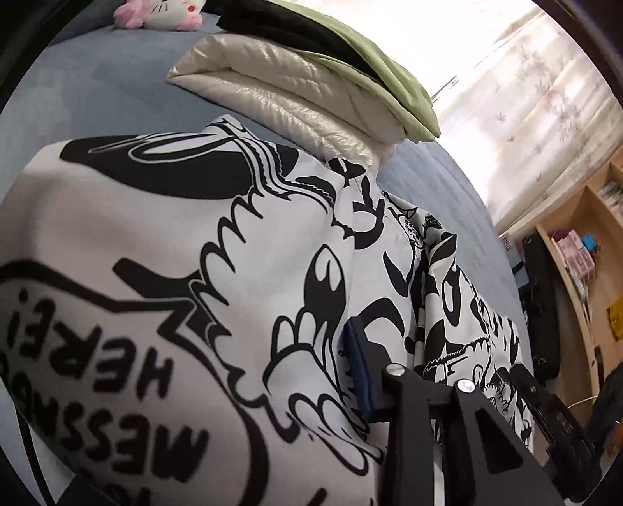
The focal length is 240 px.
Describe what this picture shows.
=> A black gripper reaches over a white fabric item with black cartoon prints on a blue-grey bed, with a stack of folded items, a plush toy, a curtain and wooden shelving around it.
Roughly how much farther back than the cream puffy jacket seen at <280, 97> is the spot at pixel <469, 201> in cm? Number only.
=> 45.8
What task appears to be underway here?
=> Handling or folding laundry
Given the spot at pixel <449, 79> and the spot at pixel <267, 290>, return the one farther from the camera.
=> spot at pixel <449, 79>
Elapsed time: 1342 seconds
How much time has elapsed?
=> 1342 seconds
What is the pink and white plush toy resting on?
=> The bed
